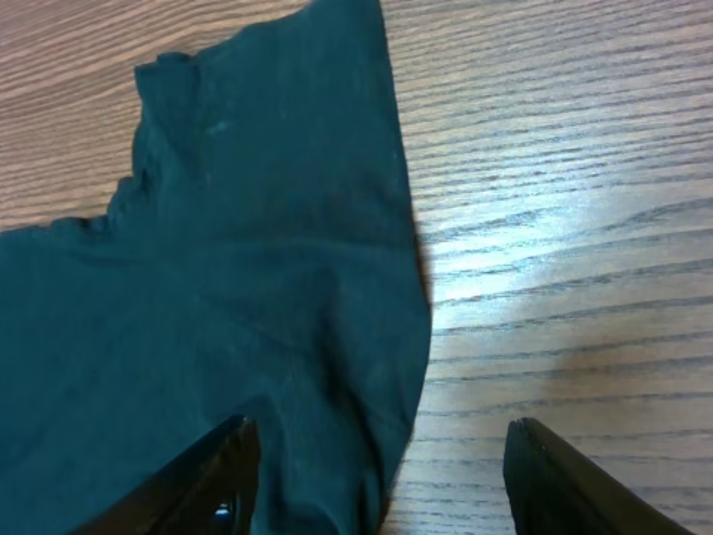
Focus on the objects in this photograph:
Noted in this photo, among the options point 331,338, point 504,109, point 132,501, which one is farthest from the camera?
point 331,338

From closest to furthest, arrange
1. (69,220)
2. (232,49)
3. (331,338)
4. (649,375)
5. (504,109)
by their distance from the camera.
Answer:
(649,375) < (504,109) < (331,338) < (232,49) < (69,220)

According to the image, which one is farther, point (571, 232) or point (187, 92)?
point (187, 92)

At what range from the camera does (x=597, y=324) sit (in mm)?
163

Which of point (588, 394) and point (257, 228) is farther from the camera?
point (257, 228)

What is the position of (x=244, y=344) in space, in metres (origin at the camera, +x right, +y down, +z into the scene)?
(-0.049, 0.034, 0.216)

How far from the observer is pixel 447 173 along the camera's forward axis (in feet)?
0.606

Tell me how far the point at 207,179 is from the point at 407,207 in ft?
0.321

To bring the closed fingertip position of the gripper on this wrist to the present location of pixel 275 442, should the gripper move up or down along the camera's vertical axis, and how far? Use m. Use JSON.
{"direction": "down", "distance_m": 0.040}

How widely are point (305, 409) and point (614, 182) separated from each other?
148 mm

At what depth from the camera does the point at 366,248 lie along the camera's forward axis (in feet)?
0.643

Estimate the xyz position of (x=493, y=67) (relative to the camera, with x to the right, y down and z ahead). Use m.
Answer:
(0.052, -0.076, 0.180)

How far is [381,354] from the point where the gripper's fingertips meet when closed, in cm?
9.7

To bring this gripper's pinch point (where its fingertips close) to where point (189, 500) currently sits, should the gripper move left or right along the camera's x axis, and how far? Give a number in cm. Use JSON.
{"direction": "left", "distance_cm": 2.7}

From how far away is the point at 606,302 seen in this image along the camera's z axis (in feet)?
0.533

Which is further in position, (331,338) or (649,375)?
(331,338)

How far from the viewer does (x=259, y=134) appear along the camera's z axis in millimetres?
217

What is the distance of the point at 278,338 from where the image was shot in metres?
0.210

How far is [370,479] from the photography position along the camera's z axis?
0.191 m

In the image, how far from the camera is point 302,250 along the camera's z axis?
207 mm

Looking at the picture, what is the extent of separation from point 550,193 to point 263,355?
0.441 feet

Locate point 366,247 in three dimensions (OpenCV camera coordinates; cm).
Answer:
(0.4, -0.8, 19.6)

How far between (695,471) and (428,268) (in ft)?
0.367

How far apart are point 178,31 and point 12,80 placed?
11.6 cm

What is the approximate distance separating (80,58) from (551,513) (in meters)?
0.297

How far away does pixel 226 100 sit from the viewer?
22.4 centimetres

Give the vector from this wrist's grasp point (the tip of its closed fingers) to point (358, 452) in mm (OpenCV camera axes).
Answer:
(-3, 40, 99)
